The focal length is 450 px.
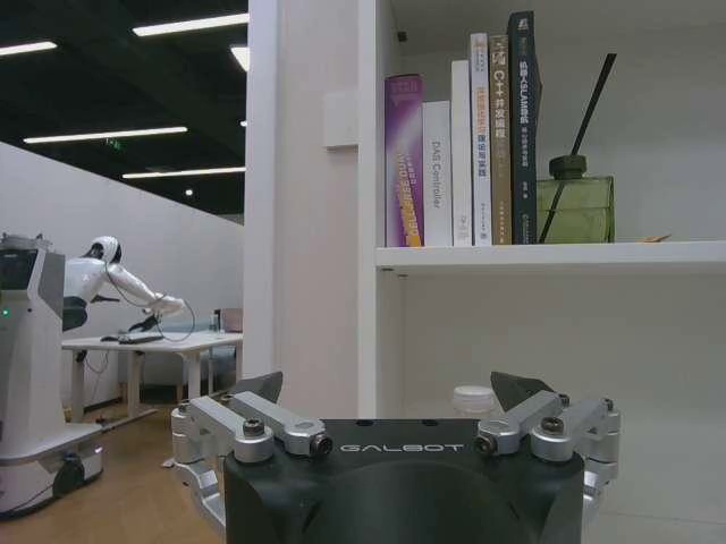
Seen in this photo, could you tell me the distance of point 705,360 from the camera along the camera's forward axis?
0.590 meters

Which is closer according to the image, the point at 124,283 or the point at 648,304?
the point at 648,304

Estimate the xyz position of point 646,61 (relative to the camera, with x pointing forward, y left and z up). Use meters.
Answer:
(0.614, -0.392, 0.301)

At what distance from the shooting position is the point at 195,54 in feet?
17.031

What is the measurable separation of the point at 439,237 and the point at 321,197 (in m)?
0.286

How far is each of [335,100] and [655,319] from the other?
56.9 centimetres

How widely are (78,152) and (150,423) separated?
17.733 ft

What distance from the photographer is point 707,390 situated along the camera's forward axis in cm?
58.8

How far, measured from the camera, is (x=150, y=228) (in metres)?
4.556

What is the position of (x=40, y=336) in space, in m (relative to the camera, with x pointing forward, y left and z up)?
(2.155, 1.574, -0.284)

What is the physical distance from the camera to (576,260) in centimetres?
40.5

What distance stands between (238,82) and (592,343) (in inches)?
228.46

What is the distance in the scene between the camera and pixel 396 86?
502mm

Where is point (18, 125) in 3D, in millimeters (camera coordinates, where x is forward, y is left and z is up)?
(6333, 4926, 2181)

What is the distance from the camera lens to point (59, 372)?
228.4 cm

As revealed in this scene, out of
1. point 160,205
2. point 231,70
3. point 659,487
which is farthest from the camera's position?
point 231,70

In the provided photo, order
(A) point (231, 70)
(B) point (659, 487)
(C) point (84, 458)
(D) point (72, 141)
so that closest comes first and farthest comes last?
(B) point (659, 487) → (C) point (84, 458) → (A) point (231, 70) → (D) point (72, 141)

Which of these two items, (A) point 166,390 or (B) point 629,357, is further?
(A) point 166,390

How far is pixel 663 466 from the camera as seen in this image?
0.595 metres

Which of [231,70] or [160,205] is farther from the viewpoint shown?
[231,70]

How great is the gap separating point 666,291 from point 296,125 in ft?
1.968

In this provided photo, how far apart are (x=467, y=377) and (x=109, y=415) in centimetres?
392.3

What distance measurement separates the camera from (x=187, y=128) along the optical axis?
626.2 centimetres
